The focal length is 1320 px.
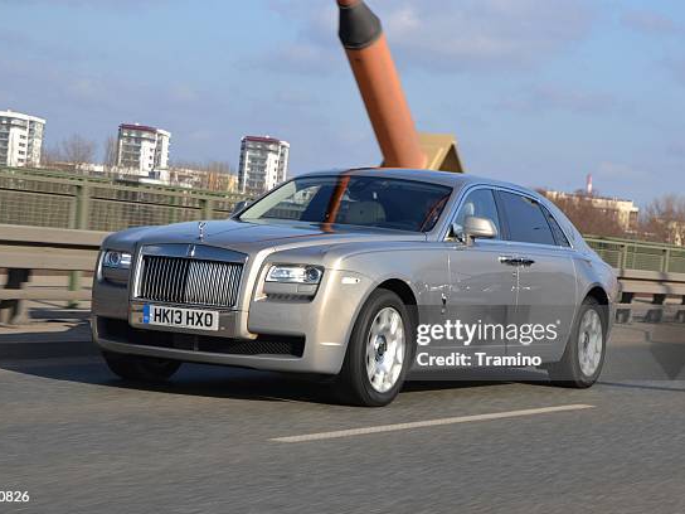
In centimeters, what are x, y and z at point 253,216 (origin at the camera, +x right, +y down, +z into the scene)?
(-67, -31, 996)

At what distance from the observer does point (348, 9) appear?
973 inches

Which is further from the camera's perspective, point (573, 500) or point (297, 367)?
point (297, 367)

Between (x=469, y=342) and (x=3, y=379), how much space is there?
3265 mm

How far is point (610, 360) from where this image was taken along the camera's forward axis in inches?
567

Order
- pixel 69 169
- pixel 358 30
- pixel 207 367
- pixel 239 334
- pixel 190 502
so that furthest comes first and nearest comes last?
1. pixel 69 169
2. pixel 358 30
3. pixel 207 367
4. pixel 239 334
5. pixel 190 502

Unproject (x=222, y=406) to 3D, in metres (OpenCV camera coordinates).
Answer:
(-0.75, 0.94, 8.28)

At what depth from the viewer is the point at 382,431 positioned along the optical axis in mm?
7666

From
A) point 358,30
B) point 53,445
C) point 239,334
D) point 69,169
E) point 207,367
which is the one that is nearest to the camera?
point 53,445

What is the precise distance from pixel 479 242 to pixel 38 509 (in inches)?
213

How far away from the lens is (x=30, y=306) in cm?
1402

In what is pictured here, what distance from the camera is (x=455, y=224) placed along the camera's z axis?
960cm

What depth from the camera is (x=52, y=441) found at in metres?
6.54

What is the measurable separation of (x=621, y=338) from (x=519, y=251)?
8416 mm

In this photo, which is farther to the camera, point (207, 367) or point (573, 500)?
point (207, 367)

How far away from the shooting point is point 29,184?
19.0 m

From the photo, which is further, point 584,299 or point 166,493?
point 584,299

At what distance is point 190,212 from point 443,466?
13.7 m

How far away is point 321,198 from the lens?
9.87 m

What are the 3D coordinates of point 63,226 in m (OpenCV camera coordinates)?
(-3.91, -0.43, 18.49)

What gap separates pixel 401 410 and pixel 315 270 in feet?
4.09

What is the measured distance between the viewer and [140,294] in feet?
27.9

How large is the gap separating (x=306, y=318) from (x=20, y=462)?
2.60 m
